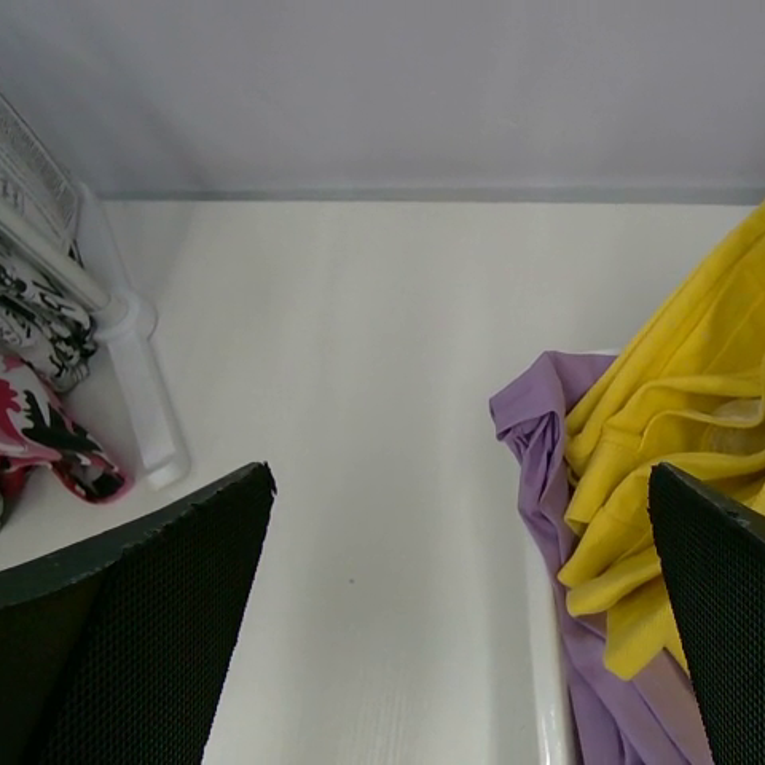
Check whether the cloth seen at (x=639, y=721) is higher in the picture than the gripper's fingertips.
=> No.
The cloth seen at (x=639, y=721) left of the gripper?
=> No.
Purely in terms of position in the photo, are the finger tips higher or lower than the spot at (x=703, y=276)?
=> Lower.
